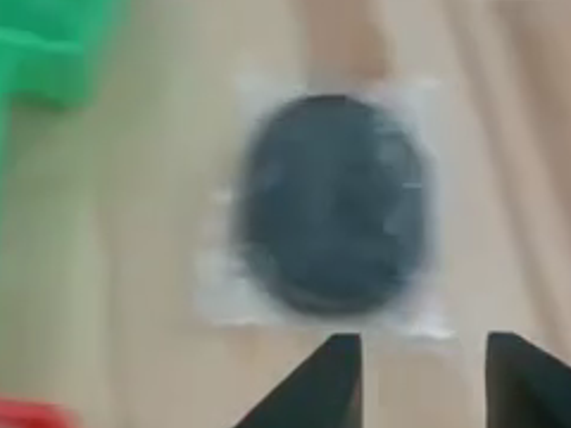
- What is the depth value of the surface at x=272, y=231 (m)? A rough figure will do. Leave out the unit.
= 0.31
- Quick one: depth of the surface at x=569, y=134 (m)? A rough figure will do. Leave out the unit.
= 0.35
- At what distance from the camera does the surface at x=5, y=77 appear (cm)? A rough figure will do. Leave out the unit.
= 26
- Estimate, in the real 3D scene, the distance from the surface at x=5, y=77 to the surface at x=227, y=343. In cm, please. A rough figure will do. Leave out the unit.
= 12
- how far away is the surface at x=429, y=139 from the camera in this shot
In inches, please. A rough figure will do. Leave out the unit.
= 13
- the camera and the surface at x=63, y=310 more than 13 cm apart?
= Yes
